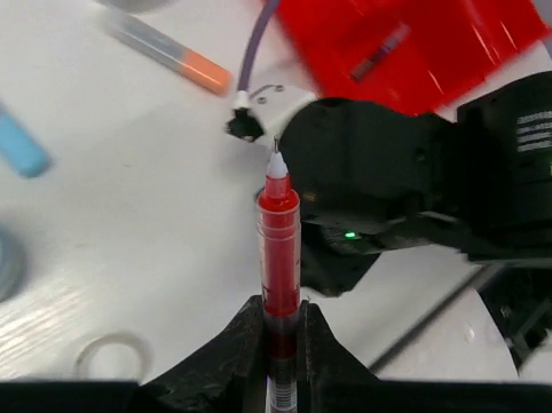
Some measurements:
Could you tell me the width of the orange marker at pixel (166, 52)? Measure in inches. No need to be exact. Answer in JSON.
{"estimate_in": 1}
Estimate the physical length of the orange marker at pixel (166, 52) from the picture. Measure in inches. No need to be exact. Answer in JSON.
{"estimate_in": 5}
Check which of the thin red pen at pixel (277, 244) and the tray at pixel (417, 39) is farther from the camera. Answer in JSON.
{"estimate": "tray"}
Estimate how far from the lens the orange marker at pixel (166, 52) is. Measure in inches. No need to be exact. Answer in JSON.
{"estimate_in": 16}
